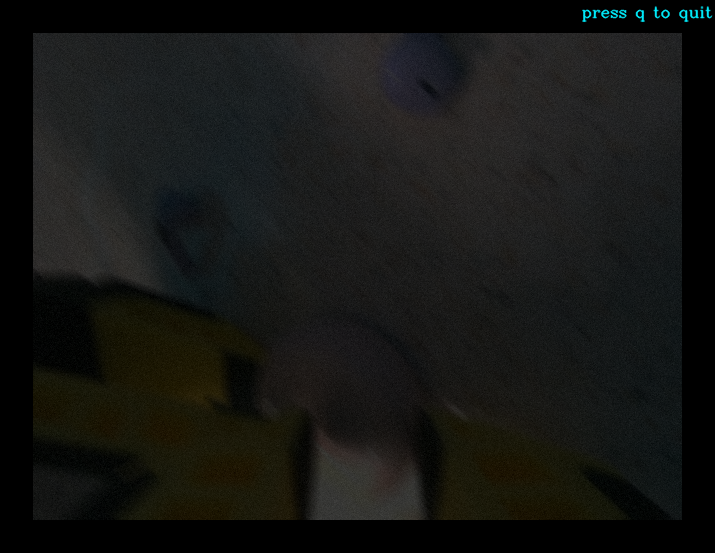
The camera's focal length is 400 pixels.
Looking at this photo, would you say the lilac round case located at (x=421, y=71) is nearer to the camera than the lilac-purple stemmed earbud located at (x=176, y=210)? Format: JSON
{"result": true}
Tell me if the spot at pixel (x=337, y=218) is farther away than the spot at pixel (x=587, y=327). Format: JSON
{"result": true}
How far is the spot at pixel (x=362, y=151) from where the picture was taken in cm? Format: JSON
{"result_cm": 10.4}
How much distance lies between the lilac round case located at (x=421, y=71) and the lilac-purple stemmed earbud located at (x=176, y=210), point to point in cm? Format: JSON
{"result_cm": 10.1}
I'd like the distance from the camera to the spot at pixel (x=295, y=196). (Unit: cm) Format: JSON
{"result_cm": 12.0}
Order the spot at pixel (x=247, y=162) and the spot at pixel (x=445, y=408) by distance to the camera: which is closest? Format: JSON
{"result": "spot at pixel (x=445, y=408)"}
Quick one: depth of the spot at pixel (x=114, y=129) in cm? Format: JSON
{"result_cm": 17.6}
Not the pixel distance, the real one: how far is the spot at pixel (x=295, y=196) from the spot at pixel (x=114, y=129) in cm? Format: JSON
{"result_cm": 11.4}
